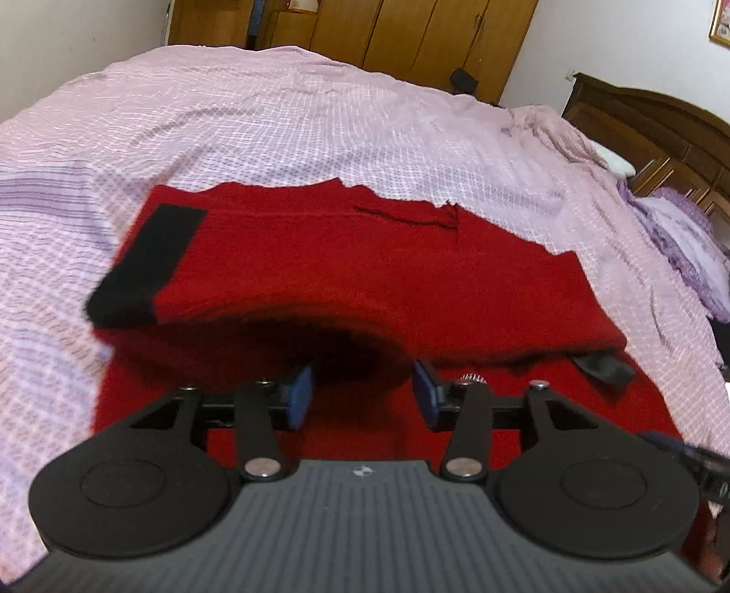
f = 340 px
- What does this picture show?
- A red garment with black cuffs lies partly folded on a bed with a pale patterned cover, with a black and grey gripper in front of it.
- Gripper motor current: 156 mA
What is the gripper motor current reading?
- 156 mA
- For the black cuff at pixel (146, 269) and pixel (227, 109), whose distance to the camera is larger?
- pixel (227, 109)
- Pixel (453, 173) — depth, in centimeters?
- 44.9 centimeters
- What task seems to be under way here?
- Folding a piece of clothing
